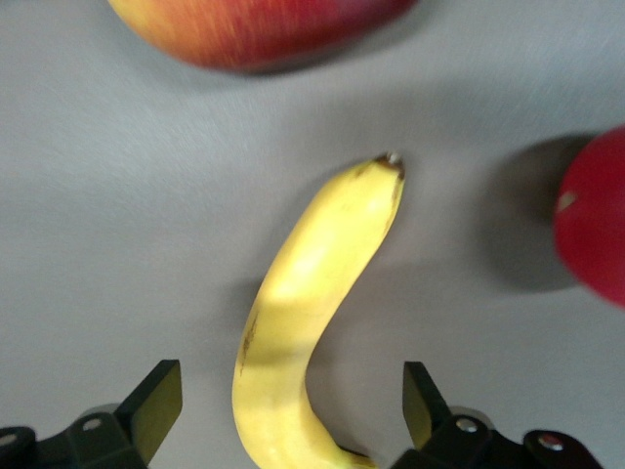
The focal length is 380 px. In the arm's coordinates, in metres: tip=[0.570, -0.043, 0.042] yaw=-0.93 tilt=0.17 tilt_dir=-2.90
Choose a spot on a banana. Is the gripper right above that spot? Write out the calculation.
Banana: pixel (304, 331)
Where the gripper would land: (295, 366)
Offset right in the picture ≈ 0.005 m
Offset up in the picture ≈ 0.019 m
Picture right, in the arm's axes = (cos(yaw), sin(yaw)) = (cos(-0.93), sin(-0.93)) = (0.598, -0.802)
Picture up, in the arm's axes = (-sin(yaw), cos(yaw)) = (0.802, 0.598)
Move = offset right × picture right + offset up × picture up = 0.005 × (0.598, -0.802) + 0.019 × (0.802, 0.598) = (0.018, 0.007) m
Goal = tip + move = (0.570, -0.043) + (0.018, 0.007) = (0.588, -0.036) m
Distance to move = √(0.018² + 0.007²) = 0.019 m
Lined up (within 0.02 m)? 0.019 < 0.02, so yes
